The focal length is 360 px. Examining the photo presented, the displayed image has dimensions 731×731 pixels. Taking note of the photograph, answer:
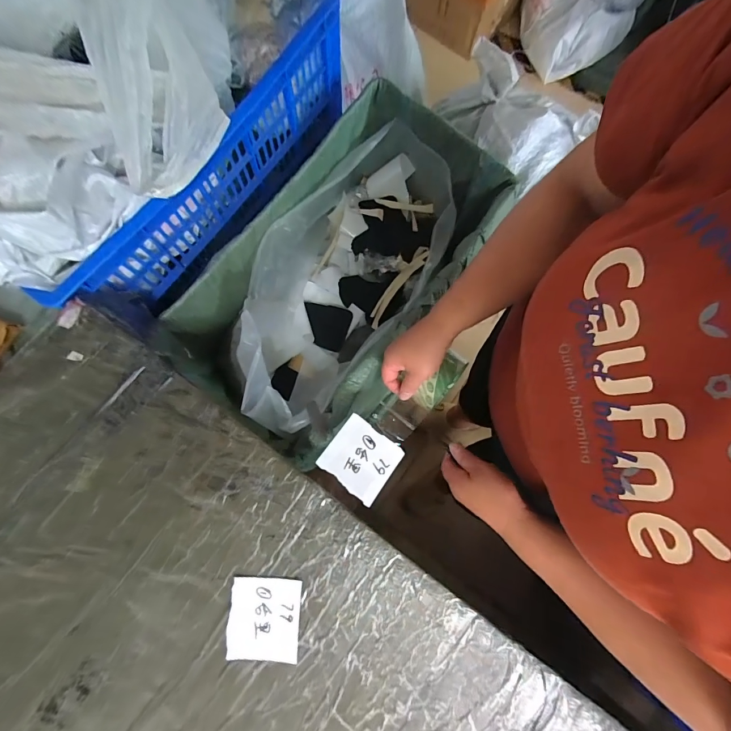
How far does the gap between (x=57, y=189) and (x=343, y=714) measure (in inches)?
27.44

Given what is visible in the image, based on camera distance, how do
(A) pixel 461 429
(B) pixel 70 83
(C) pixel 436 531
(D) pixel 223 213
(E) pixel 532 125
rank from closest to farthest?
(B) pixel 70 83 → (D) pixel 223 213 → (E) pixel 532 125 → (C) pixel 436 531 → (A) pixel 461 429

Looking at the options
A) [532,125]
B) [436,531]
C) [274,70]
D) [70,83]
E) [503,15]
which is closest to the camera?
[70,83]

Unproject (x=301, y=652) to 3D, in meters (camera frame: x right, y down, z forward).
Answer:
(-0.077, 0.343, 0.427)

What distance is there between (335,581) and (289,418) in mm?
234

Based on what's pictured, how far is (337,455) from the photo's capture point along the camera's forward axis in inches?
18.94

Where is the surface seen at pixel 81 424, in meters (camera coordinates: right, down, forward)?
(-0.367, 0.076, 0.462)

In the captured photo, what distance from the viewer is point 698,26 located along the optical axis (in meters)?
0.22

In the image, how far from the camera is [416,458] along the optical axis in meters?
1.17

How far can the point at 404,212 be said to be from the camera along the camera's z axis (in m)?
0.80

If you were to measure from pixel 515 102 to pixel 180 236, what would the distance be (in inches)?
31.57

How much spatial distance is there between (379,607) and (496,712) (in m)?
0.17

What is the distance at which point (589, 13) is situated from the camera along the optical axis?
132.6 centimetres

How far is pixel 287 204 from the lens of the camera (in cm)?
66.1

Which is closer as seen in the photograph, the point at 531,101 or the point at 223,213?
the point at 223,213

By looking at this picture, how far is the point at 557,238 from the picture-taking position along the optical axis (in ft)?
1.20

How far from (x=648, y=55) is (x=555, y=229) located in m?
0.13

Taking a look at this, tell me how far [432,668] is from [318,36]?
921mm

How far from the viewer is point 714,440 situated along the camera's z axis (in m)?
0.17

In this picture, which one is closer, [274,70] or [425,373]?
[425,373]

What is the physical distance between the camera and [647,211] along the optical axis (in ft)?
0.67

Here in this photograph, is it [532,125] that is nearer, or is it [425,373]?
[425,373]

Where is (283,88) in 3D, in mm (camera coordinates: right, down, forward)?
(-135, -456, 590)
